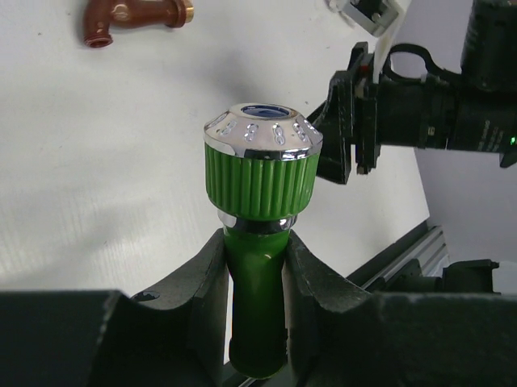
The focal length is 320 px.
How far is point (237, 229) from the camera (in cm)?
11.0
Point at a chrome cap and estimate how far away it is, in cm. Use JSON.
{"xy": [252, 131], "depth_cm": 9.4}
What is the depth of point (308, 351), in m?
0.068
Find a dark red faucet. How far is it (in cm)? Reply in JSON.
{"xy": [126, 14], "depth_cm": 24.5}
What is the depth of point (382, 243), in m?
0.528
